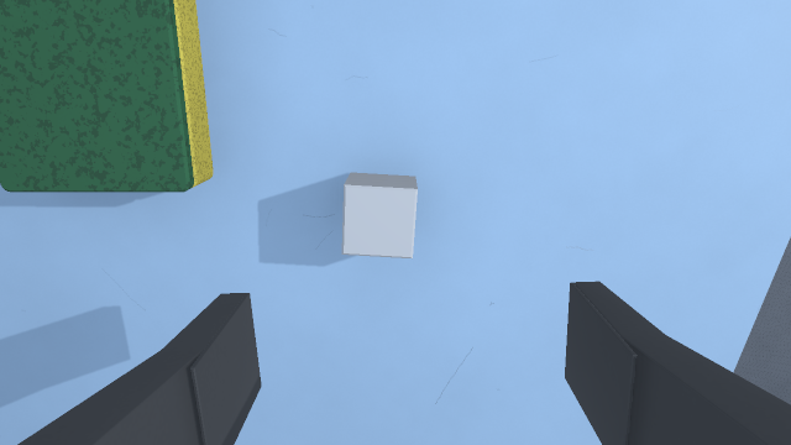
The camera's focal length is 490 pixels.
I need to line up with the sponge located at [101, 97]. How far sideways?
left 4.4in
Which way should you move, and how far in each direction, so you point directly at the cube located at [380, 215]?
left 0.4in; up 0.3in
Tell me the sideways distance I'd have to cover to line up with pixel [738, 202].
right 5.8in
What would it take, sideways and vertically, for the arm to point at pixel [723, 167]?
right 5.4in; up 0.9in
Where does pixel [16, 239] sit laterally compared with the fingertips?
left 7.0in
